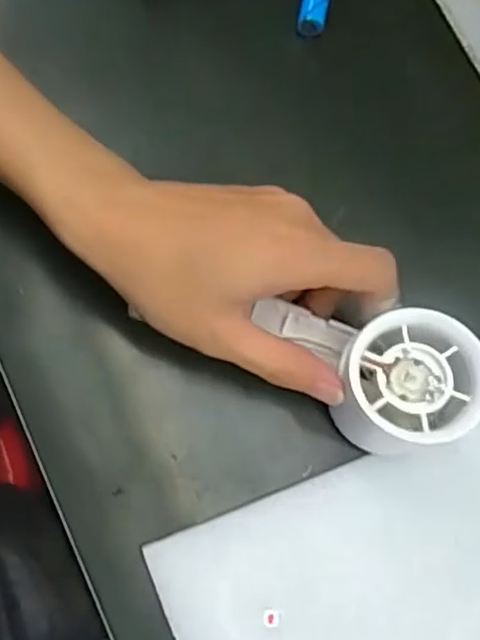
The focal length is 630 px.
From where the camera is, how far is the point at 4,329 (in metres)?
0.311

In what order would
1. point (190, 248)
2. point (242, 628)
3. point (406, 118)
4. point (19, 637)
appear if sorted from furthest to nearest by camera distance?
point (19, 637), point (406, 118), point (242, 628), point (190, 248)

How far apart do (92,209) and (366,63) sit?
20.1 cm

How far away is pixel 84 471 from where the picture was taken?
1.002 feet

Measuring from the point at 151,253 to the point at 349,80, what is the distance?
0.623 feet

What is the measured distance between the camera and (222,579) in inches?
11.69

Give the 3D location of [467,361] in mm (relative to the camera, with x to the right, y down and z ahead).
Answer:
(94, 18, 287)

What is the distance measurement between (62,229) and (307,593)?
20.2 cm

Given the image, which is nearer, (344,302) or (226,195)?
(226,195)

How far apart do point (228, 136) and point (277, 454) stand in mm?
197

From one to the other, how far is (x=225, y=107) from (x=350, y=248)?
16.5 centimetres

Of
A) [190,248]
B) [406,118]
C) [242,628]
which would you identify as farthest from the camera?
[406,118]

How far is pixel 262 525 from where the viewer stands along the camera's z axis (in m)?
0.305

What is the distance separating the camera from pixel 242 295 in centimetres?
26.5

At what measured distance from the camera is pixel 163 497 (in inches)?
12.11

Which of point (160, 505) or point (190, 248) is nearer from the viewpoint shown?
point (190, 248)

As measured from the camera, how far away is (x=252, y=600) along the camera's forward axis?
0.974ft

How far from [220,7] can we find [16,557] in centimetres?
40.8

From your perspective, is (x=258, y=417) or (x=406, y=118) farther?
(x=406, y=118)

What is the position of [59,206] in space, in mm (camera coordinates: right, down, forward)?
(-76, -48, 259)

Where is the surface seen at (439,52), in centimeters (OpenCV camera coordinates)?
(10.6, -14.5, 37.2)

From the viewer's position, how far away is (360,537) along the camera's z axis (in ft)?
1.029

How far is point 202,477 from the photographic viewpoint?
0.311 metres
